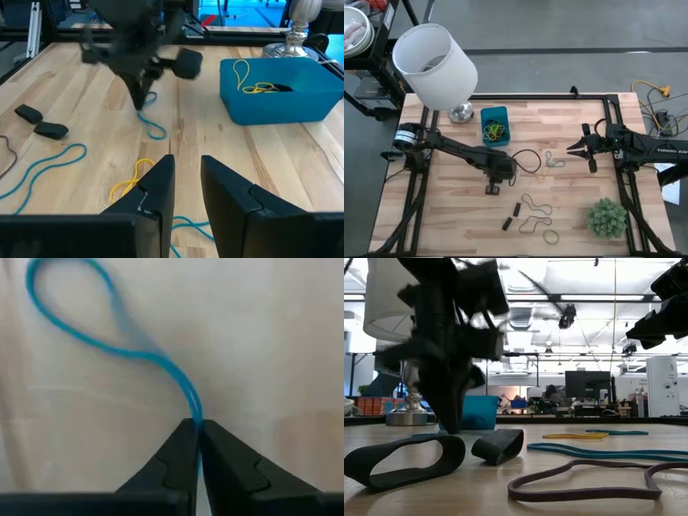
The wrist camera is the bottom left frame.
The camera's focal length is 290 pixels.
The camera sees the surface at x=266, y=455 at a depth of 5 inches.
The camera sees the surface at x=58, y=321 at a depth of 4 inches.
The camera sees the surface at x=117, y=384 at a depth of 4 inches.
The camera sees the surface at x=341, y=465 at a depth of 5 inches.
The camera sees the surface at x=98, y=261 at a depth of 4 inches.
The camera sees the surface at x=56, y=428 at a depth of 4 inches.
